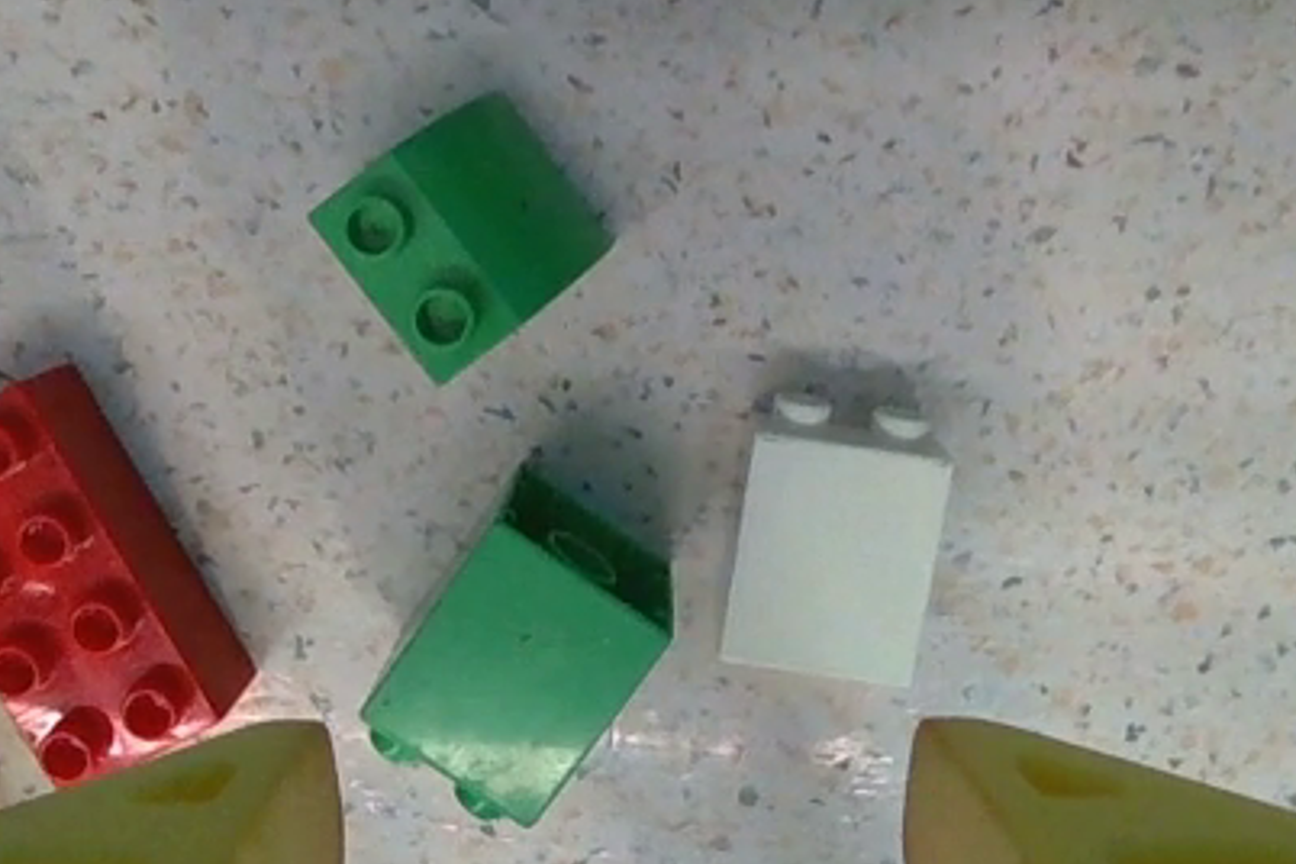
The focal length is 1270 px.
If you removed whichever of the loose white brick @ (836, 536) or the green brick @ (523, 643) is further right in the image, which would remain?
the green brick

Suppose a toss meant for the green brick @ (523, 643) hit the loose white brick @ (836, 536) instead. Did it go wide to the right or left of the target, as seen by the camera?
right

